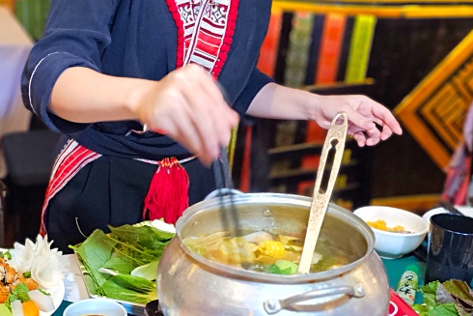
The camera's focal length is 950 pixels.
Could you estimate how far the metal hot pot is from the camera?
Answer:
around 0.995 m
